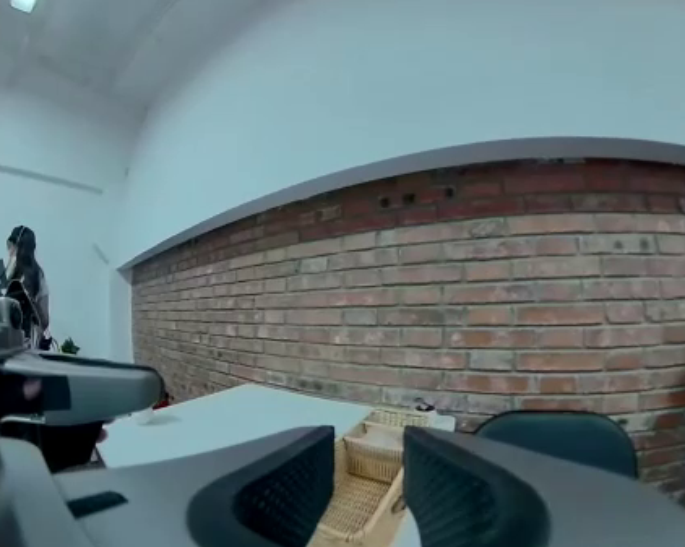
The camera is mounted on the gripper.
camera-nearest of the spot at (146, 357) and the spot at (218, 257): The spot at (218, 257)
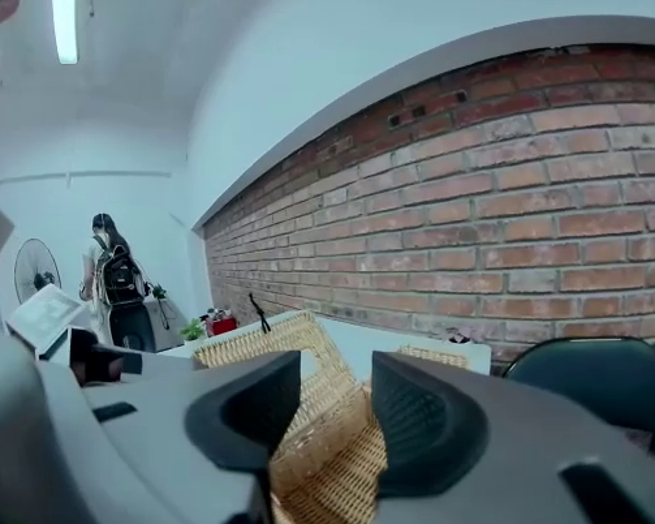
camera-nearest of the spot at (172, 236) and the spot at (232, 323): The spot at (232, 323)
